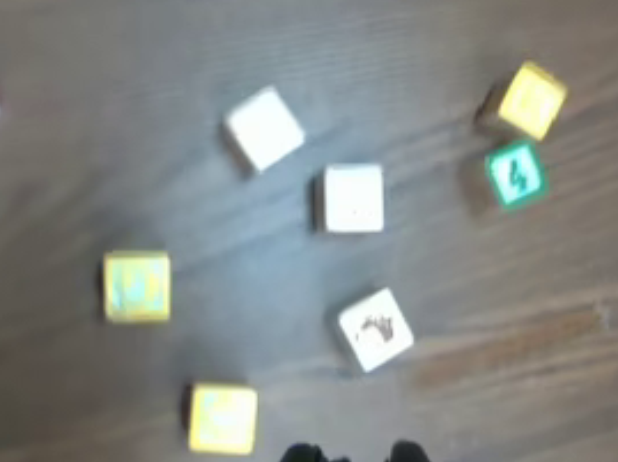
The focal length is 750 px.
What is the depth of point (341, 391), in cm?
39.9
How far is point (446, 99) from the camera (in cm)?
42.2
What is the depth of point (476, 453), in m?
0.413
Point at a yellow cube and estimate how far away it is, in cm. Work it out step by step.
Pixel: (219, 414)
Edges: (220, 451), (225, 387)
Size in the image = √((225 - 220)² + (451 - 387)²) = 64 px
True size ≈ 3.0 cm
Depth = focal length × true size / size in the image = 750 × 3.0 / 64 = 35.2 cm
